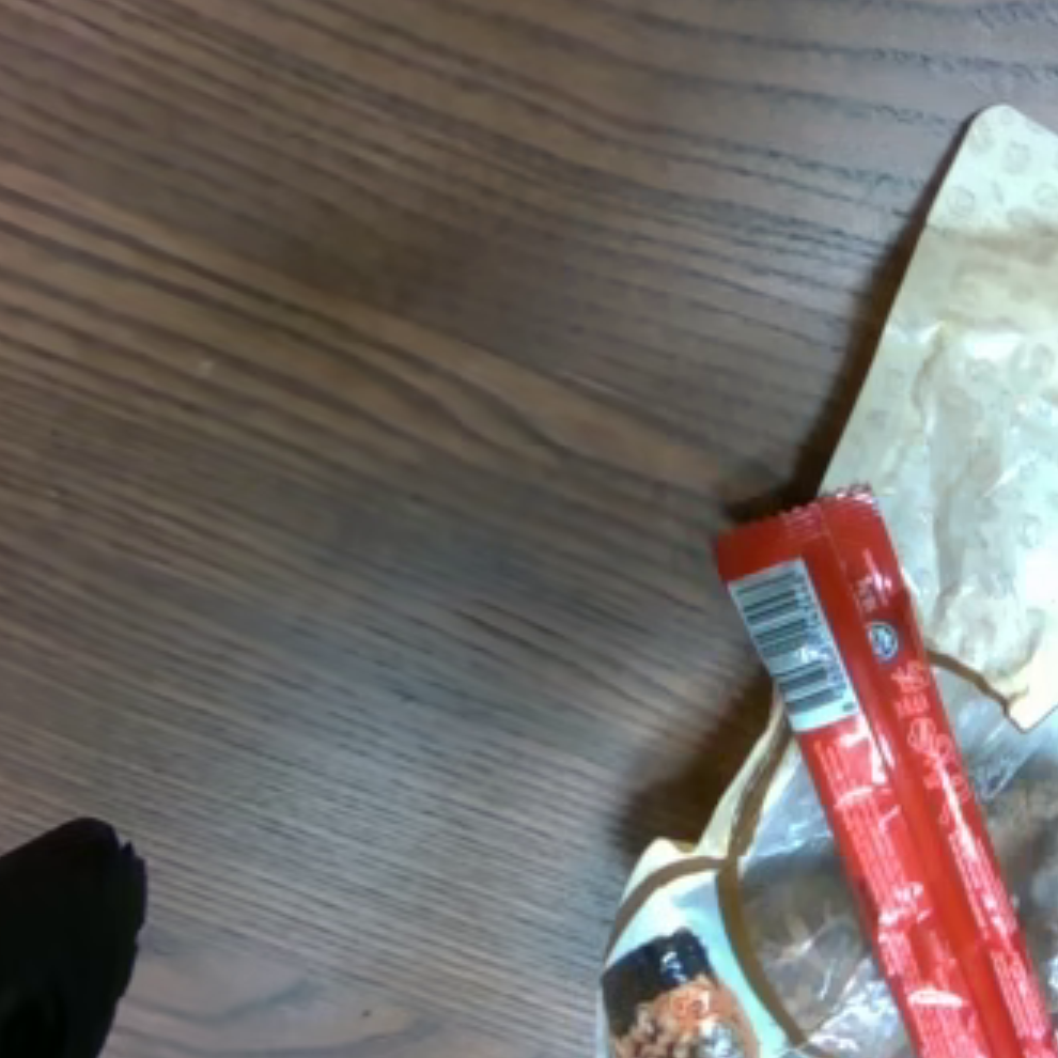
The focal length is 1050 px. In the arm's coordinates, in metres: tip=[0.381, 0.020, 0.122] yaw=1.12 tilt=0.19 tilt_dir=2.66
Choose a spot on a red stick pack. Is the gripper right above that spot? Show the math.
Red stick pack: at (806, 562)
Spot straight below the gripper: (664, 515)
Error right in the image: about 0.028 m
Error up in the image: about -0.004 m
Image right, in the arm's axes = (cos(yaw), sin(yaw)) = (cos(1.12), sin(1.12)) = (0.436, 0.900)
Image up, in the arm's axes = (-sin(yaw), cos(yaw)) = (-0.900, 0.436)
Move = error right * image right + error up * image up = 0.028 * (0.436, 0.900) + (-0.004) * (-0.900, 0.436) = (0.016, 0.023) m
New position = tip + move = (0.381, 0.020) + (0.016, 0.023) = (0.397, 0.043) m
Distance to move = sqrt(0.016^2 + 0.023^2) = 0.028 m
Lined up (within 0.02 m)? 0.028 >= 0.02, so no
